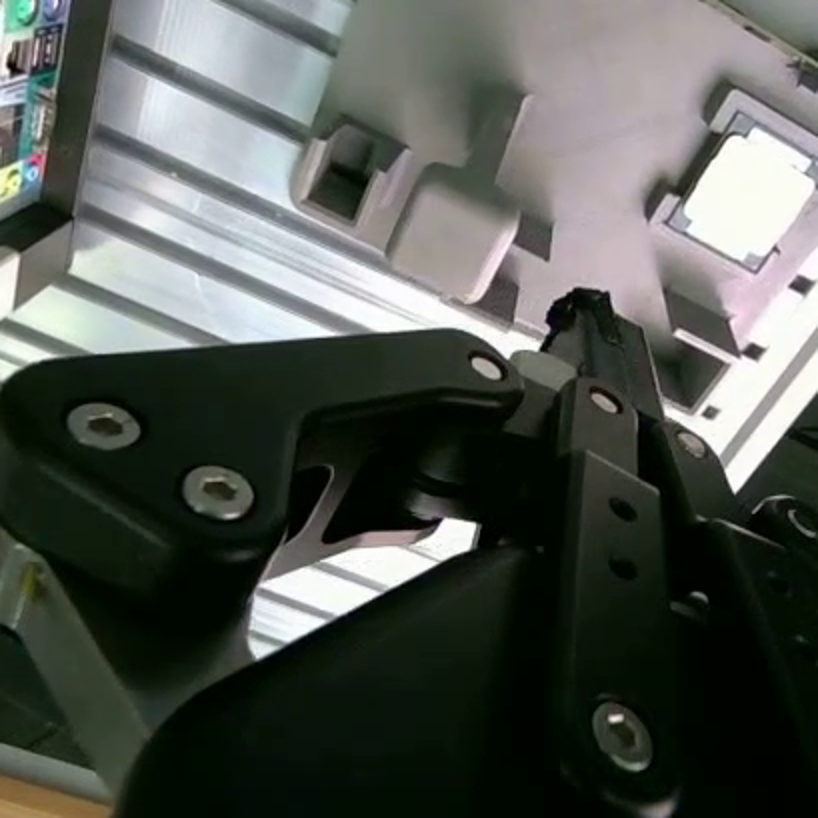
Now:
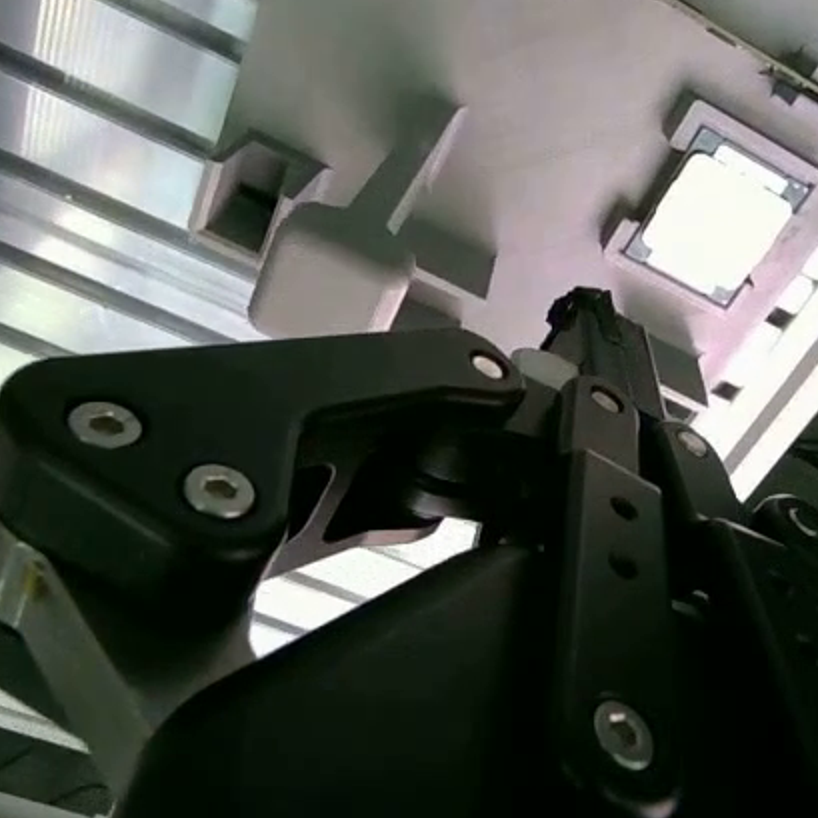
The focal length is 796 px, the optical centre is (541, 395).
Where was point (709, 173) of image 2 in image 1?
[742, 152]
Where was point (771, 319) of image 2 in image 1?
[793, 285]
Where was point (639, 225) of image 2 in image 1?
[680, 198]
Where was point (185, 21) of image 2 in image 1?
[289, 20]
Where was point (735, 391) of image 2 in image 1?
[760, 351]
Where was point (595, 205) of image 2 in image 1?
[641, 181]
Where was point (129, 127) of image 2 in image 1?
[233, 112]
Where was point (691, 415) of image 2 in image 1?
[720, 371]
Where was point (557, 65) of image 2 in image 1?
[612, 58]
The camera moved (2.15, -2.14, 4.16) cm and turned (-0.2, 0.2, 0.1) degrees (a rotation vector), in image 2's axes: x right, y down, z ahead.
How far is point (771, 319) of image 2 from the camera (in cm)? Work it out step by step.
In image 1: (793, 285)
Lens distortion: small
Without the rotation = (793, 285) rotated by (0.2, -0.2, -0.1) degrees = (790, 282)
Parallax in y = 282 − 319 = -37 px
Pixels from centre = 282 − 395 = -113 px
Depth = (focal length × move down − pixels from centre × move ahead) / parallax = (796 × (-2.14) − (-113) × 4.16) / (-37) = (-1703.44 − (-470.08)) / (-37) = -1233.36 / (-37) = 33.3 cm
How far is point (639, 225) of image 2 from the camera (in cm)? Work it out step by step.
In image 1: (680, 198)
Lens distortion: small
Without the rotation = (680, 198) rotated by (0.2, -0.2, -0.1) degrees = (677, 195)
Parallax in x = 677 − 639 = 38 px
Pixels from centre = 677 − 541 = 136 px
Depth = (focal length × move right − pixels from centre × move ahead) / parallax = (796 × 2.15 − 136 × 4.16) / 38 = (1711.4 − 565.76) / 38 = 1145.64 / 38 = 30.1 cm
